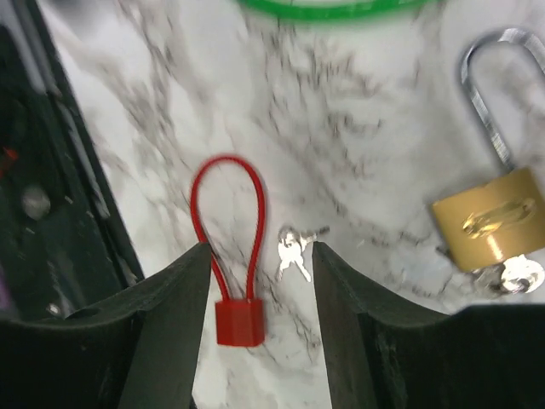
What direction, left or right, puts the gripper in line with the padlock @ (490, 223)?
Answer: right
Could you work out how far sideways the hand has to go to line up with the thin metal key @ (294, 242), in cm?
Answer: 2.0 to the right
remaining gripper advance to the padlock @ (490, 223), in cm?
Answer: 3.2
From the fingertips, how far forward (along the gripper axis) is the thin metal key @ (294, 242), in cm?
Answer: 5.4
